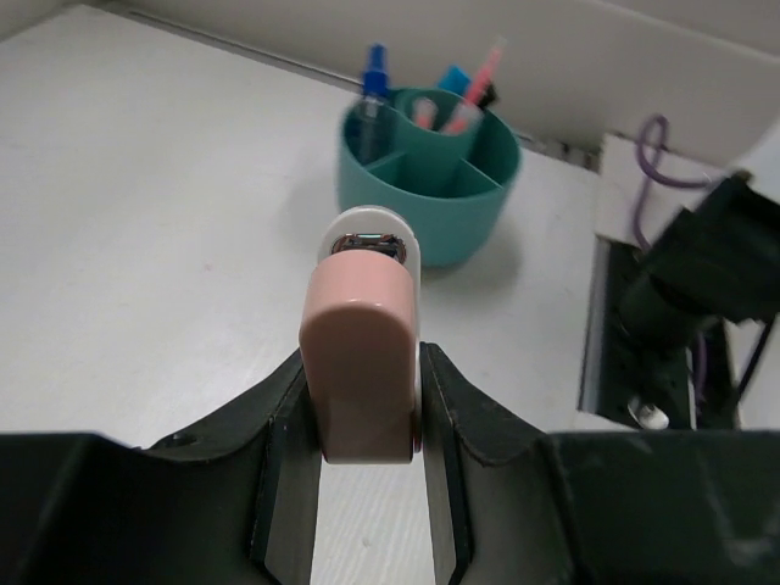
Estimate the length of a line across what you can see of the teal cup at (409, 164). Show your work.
Physical size: about 14.0 cm
Edges: (340, 130), (500, 210)
Size in pixels = sqrt((500 - 340)^2 + (210 - 130)^2) = 179 px
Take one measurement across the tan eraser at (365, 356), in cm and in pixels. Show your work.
Physical size: about 2.2 cm
Edges: (302, 356), (413, 356)
Size in pixels = 413 - 302 = 111 px
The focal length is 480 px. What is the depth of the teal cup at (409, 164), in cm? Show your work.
Depth = focal length * physical size / size in pixels = 480 * 14.0 / 179 = 37.5 cm
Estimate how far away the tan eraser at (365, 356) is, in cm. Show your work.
Depth = focal length * physical size / size in pixels = 480 * 2.2 / 111 = 9.5 cm
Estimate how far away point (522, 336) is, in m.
0.392
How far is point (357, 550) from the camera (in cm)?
28.1
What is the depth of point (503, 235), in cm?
46.1
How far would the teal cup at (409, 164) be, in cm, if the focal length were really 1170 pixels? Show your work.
Depth = focal length * physical size / size in pixels = 1170 * 14.0 / 179 = 91.5 cm
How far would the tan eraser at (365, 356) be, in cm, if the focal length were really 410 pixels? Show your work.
Depth = focal length * physical size / size in pixels = 410 * 2.2 / 111 = 8.1 cm
